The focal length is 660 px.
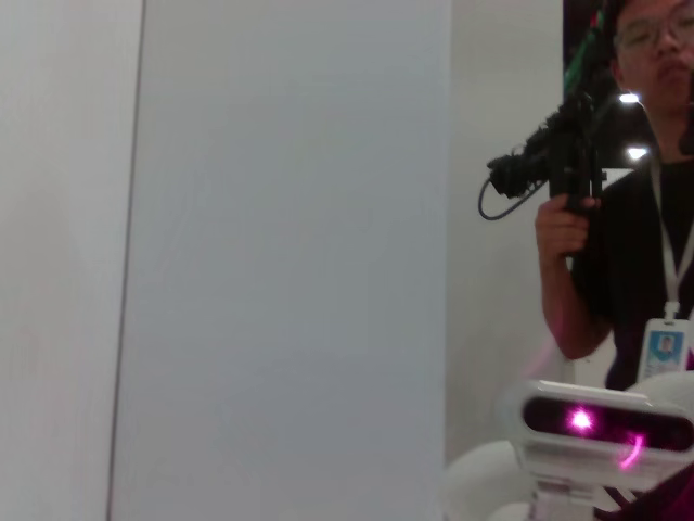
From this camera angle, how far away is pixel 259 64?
811 mm

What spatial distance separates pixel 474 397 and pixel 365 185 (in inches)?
44.87

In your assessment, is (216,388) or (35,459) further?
(216,388)

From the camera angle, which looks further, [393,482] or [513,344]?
[513,344]

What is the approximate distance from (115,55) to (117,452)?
0.46 m

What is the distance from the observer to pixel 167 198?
2.652 feet

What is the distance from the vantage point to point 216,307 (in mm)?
796

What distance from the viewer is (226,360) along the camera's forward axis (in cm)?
79.0

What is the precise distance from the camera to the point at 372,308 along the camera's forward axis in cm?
78.2

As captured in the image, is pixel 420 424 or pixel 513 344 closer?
pixel 420 424

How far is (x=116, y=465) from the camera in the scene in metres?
0.79

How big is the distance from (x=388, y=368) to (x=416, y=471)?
12.1 cm

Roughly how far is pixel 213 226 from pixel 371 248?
0.19 m

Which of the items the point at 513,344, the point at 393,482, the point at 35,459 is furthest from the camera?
the point at 513,344

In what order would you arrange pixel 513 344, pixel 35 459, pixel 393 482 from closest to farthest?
pixel 35 459
pixel 393 482
pixel 513 344

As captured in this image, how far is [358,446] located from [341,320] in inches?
5.78

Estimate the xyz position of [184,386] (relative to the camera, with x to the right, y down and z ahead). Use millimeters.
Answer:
(-185, 148, 792)

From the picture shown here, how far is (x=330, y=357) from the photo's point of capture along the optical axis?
78.0 cm

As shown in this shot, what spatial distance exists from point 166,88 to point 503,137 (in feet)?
4.09

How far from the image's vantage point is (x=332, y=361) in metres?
0.78

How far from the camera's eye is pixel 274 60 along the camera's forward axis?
0.81 m

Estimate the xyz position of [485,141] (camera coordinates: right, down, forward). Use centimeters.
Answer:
(40.9, -34.2, 186.2)

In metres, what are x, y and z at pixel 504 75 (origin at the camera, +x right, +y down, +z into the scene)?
(0.465, -0.530, 1.874)
